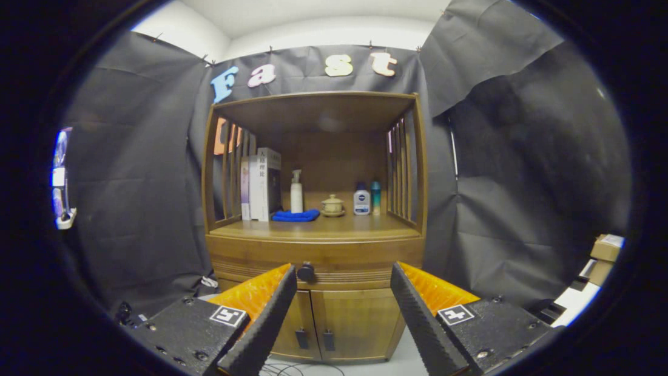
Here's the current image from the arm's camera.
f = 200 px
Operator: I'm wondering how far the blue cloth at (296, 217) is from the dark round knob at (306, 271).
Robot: 267mm.
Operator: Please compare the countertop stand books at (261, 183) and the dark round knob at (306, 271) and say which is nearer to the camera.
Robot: The dark round knob.
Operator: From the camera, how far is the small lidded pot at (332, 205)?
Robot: 685mm.
